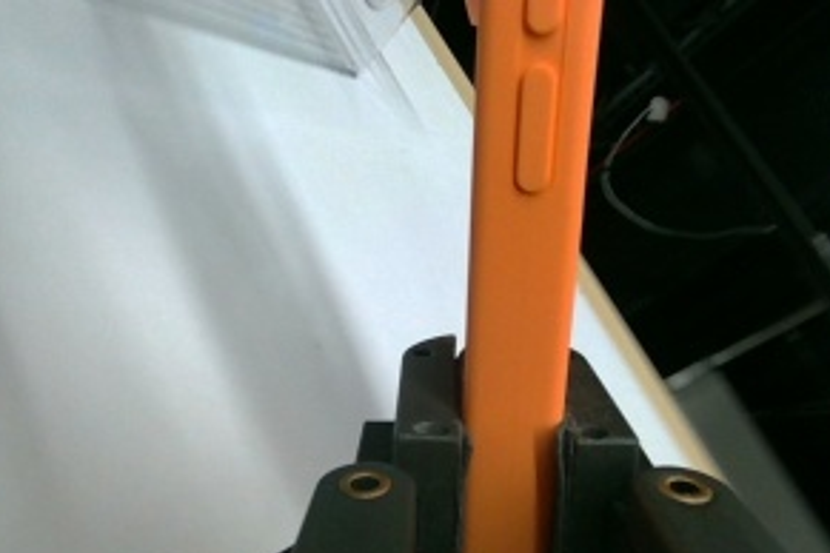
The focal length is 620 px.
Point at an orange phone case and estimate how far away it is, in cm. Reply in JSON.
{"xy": [540, 35], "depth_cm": 6.8}
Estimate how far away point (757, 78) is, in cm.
141.8
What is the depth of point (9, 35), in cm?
19.3
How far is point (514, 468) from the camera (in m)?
0.079
